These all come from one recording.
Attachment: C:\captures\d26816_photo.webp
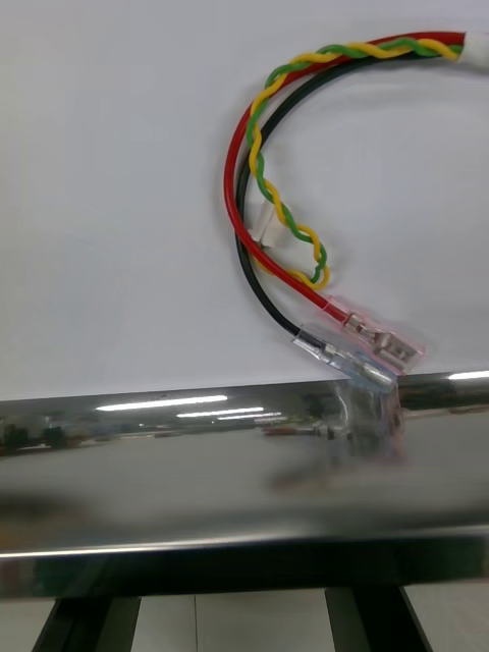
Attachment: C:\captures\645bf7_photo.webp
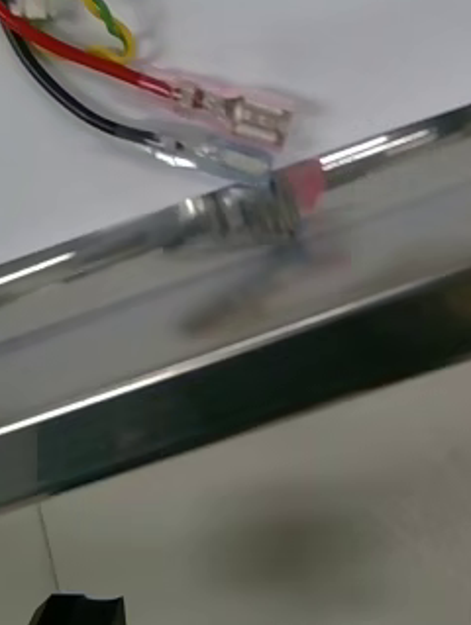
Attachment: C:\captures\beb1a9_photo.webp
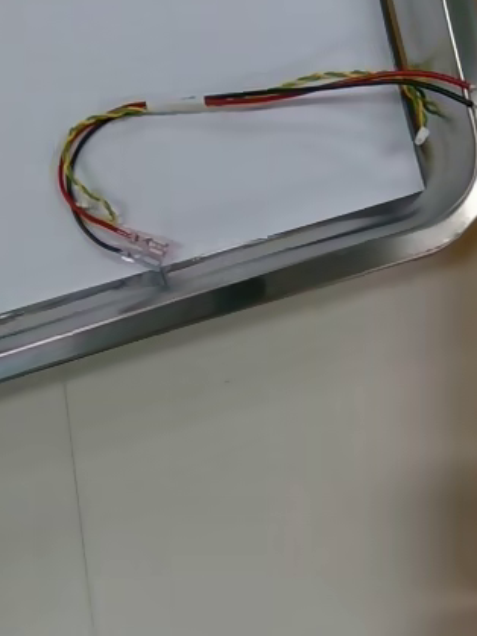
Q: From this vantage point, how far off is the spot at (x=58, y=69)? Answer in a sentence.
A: The distance from the camera to the spot at (x=58, y=69) comes out to 0.252 m.
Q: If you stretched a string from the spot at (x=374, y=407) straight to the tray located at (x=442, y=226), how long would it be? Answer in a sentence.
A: The straight-line distance between the spot at (x=374, y=407) and the tray located at (x=442, y=226) is 0.082 m.
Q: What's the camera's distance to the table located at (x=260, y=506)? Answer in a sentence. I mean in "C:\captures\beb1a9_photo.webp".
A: Looking through the camera, the table located at (x=260, y=506) is about 0.265 m away.
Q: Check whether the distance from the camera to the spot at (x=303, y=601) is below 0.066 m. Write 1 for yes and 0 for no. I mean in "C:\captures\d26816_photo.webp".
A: 0
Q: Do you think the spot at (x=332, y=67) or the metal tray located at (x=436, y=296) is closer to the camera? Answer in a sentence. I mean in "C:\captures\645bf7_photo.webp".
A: When the spot at (x=332, y=67) and the metal tray located at (x=436, y=296) are compared by distance to the camera, the closer is the metal tray located at (x=436, y=296).
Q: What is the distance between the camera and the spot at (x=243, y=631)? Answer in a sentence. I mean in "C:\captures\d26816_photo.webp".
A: The distance between the lens and the spot at (x=243, y=631) is 0.108 m.
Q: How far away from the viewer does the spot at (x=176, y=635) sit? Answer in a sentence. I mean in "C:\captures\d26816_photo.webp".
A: The range from the camera to the spot at (x=176, y=635) is 0.110 m.
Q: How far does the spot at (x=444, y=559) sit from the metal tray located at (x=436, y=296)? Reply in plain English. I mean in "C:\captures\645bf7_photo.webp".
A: Straight-line distance, the metal tray located at (x=436, y=296) to the spot at (x=444, y=559): 0.065 m.
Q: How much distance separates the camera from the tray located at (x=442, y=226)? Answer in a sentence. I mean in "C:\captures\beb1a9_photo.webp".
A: The camera is separated from the tray located at (x=442, y=226) by 0.231 m.
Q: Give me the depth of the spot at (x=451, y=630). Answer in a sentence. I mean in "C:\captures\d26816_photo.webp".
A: The distance between the lens and the spot at (x=451, y=630) is 0.103 m.
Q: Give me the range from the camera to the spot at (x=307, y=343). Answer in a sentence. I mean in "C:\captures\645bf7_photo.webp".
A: The spot at (x=307, y=343) has a depth from the camera of 0.092 m.
